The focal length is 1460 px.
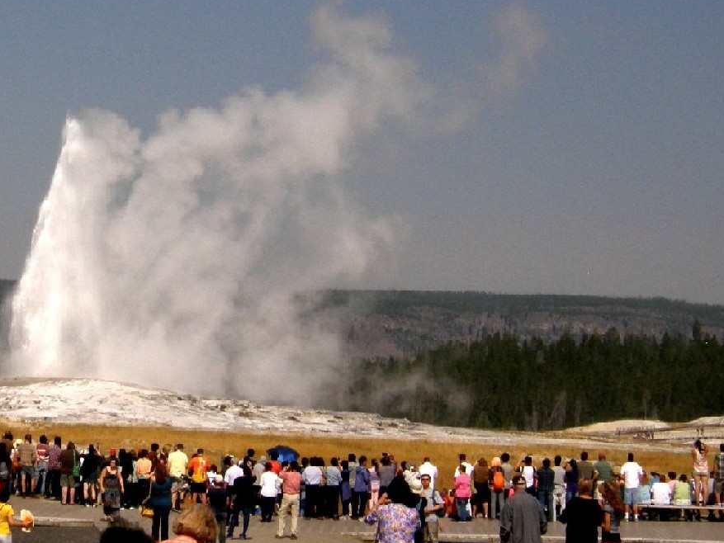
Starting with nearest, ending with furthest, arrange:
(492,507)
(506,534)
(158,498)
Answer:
(506,534) < (158,498) < (492,507)

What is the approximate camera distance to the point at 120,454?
2995 cm

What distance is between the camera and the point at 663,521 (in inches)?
1169

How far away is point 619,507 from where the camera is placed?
17369mm

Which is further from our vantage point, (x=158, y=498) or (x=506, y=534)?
(x=158, y=498)

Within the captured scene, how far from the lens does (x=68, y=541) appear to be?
2299 cm

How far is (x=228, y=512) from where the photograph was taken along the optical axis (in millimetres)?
24189

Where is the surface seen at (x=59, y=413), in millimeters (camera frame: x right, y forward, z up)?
(-13275, 64081, -6240)

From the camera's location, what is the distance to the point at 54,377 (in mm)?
77254

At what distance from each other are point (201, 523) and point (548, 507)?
19396 millimetres

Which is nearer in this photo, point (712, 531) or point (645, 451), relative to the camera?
point (712, 531)

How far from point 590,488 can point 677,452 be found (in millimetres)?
50289

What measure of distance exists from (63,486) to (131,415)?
35.7 metres

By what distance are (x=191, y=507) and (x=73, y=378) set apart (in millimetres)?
66653

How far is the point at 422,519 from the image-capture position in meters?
19.6

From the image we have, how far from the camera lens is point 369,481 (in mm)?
29003

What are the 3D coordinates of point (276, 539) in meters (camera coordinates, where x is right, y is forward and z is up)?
(-1.42, 24.34, -4.46)

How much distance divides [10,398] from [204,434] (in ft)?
45.8

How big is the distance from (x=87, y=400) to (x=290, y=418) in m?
11.4

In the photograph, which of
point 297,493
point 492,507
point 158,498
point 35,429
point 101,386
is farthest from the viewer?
point 101,386

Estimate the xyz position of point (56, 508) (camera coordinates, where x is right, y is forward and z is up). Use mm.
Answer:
(-5966, 28575, -4636)

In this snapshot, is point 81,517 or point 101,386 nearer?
point 81,517

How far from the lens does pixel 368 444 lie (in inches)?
2356
